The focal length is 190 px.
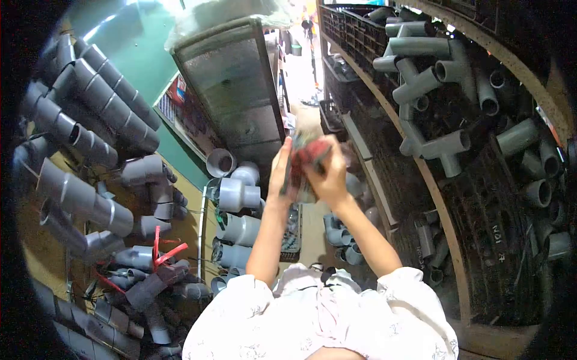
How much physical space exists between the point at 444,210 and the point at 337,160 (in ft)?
0.81

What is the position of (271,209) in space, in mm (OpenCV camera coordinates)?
(-45, 51, 315)

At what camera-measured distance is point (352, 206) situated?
1.035 feet

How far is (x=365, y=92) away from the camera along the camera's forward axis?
0.68m

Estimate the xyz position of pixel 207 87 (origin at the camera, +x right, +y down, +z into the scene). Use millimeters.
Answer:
(-392, -406, 665)

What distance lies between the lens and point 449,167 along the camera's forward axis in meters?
0.23

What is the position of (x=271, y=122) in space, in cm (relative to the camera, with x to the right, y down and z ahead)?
(-12.2, -26.6, 82.2)

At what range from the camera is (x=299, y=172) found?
0.969 ft

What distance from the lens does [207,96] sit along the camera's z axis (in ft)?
2.35

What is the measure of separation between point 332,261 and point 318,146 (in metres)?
1.10

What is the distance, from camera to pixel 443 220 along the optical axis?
27.6 centimetres

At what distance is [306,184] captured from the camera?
0.30 m

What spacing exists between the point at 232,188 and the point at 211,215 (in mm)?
206

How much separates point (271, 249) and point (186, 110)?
77.7 centimetres

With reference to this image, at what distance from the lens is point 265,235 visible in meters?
0.32

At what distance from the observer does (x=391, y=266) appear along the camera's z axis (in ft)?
0.94

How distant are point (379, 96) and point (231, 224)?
2.328 ft

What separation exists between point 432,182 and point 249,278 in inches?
15.83
